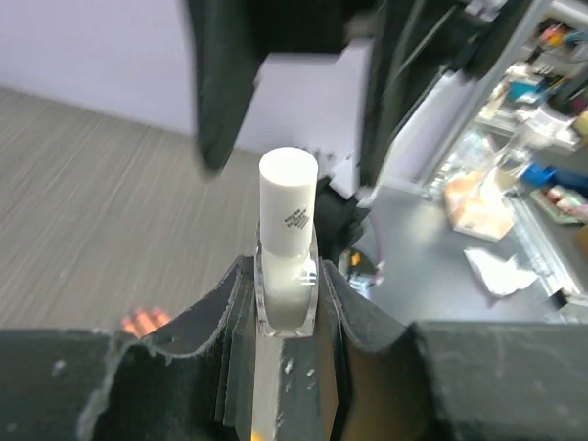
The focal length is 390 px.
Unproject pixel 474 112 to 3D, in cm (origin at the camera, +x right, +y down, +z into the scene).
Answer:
(34.8, -20.8, 73.7)

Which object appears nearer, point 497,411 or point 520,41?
point 497,411

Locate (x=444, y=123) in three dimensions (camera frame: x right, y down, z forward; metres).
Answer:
(0.305, -0.196, 0.774)

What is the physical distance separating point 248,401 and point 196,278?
1.416 feet

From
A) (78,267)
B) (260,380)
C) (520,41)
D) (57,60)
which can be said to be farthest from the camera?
(57,60)

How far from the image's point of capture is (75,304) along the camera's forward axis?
1.492 feet

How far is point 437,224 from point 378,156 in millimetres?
708

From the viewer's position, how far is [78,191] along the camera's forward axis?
58.0cm

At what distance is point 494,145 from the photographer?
1.076 meters

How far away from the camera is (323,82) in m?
0.733

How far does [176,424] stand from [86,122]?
30.25 inches

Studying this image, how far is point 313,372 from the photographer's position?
1.569 ft

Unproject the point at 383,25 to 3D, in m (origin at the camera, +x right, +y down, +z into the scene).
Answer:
(0.027, -0.059, 0.115)

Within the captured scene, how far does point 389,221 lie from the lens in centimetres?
74.1

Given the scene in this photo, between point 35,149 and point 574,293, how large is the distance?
96.5 cm

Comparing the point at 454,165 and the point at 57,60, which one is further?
the point at 454,165

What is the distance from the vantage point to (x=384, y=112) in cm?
11.6

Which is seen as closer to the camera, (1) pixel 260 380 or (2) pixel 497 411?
(2) pixel 497 411

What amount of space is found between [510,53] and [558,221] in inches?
98.28

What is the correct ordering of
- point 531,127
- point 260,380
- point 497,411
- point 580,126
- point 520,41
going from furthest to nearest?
point 580,126
point 531,127
point 520,41
point 260,380
point 497,411

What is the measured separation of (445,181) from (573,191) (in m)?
2.800

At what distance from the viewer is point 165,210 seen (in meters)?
0.602

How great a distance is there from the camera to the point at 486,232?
770mm
